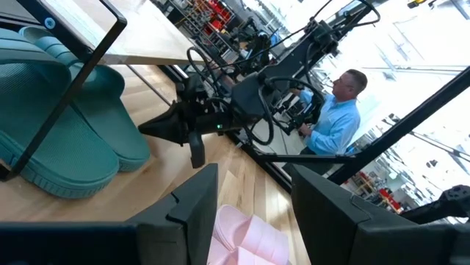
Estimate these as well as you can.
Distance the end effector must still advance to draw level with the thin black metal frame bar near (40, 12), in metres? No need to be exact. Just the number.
0.08
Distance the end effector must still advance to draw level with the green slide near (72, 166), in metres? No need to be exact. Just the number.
0.10
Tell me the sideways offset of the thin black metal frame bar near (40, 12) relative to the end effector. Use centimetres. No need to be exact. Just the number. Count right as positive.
-15
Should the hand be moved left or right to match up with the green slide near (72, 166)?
left
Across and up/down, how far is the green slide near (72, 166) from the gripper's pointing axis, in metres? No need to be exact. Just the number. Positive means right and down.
(-0.17, 0.05)
